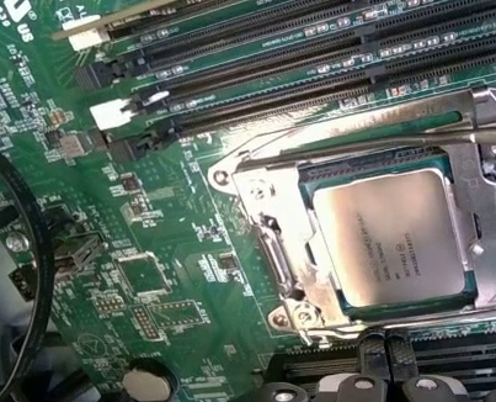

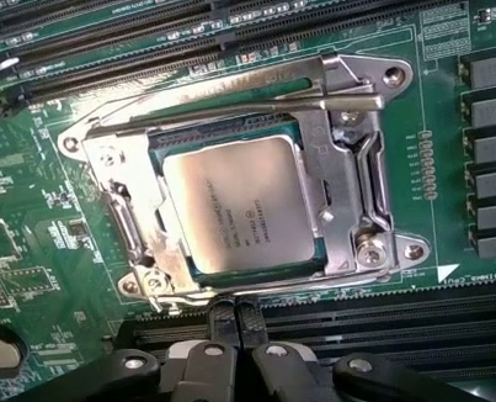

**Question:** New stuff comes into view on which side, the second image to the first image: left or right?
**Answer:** left

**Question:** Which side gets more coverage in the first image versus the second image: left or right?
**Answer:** left

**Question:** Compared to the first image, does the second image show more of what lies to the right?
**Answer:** yes

